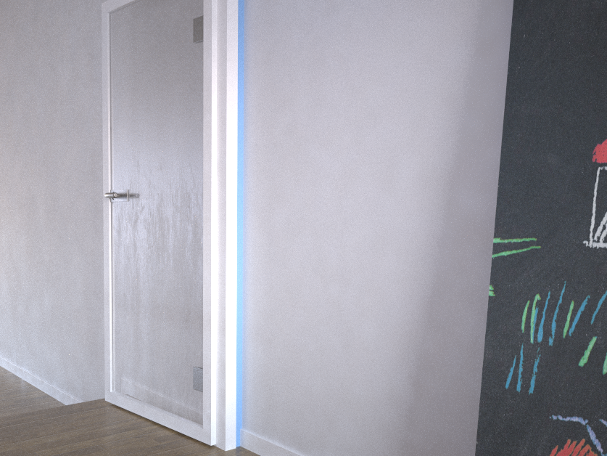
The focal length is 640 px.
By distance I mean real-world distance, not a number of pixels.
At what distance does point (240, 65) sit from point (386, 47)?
31.1 inches

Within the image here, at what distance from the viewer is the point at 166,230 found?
295 cm

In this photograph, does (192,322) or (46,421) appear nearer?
(192,322)

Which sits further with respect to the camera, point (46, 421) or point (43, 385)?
point (43, 385)

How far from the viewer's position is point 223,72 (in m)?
2.67

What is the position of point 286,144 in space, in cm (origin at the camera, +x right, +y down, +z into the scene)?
(-7, -32, 251)

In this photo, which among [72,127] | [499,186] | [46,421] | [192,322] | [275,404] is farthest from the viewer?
[72,127]

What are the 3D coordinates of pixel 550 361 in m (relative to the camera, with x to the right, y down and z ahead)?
(0.59, 0.32, 1.52)

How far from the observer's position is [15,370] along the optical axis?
5.03m

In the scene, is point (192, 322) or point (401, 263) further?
point (192, 322)

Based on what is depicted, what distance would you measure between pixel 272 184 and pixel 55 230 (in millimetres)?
2377

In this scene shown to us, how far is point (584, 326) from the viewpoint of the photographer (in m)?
1.47

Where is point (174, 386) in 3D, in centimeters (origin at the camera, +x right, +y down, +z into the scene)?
(-60, 73, 292)

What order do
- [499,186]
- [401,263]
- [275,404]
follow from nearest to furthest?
[499,186] < [401,263] < [275,404]

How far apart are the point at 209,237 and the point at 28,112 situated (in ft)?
8.97

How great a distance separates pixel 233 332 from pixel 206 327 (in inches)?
4.9

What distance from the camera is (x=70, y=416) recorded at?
10.2 ft

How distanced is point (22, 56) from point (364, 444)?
13.2ft

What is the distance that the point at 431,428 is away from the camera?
78.2 inches

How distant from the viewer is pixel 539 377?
5.05ft

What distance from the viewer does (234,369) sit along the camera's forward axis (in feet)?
8.85

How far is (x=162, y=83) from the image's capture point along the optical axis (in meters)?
2.96

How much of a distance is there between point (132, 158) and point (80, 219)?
3.56 feet
